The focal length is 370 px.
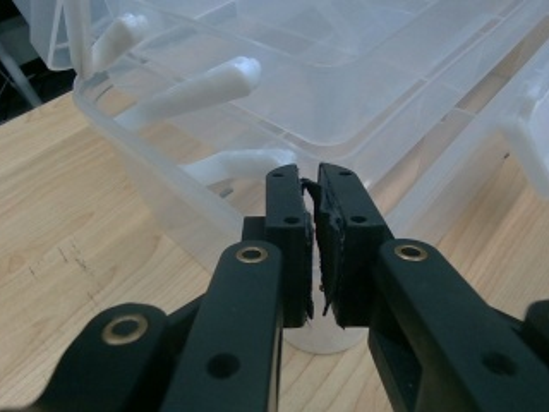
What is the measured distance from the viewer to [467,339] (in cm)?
5.2

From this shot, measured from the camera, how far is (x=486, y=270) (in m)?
0.213

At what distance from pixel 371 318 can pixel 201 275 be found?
16.3 centimetres

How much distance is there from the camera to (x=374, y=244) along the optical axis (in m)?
0.083

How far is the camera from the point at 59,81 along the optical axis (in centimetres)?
176.4

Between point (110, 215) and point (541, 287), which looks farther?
point (110, 215)

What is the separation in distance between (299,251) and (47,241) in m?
0.246

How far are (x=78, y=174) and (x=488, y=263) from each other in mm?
310

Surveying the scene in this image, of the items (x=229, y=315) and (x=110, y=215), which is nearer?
(x=229, y=315)

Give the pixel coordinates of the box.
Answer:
(331, 95)

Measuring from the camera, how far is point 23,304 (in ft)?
0.763

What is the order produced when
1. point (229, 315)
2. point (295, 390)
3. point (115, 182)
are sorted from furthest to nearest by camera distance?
1. point (115, 182)
2. point (295, 390)
3. point (229, 315)

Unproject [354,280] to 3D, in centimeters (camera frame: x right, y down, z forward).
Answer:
(1.8, 1.7, 8.6)

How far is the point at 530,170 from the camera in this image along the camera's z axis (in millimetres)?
173

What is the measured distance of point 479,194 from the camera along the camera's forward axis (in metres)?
0.248

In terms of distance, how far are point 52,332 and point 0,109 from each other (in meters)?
1.866

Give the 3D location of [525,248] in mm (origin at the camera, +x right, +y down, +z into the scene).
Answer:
(151, 25, 219)

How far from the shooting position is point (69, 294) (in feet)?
0.769
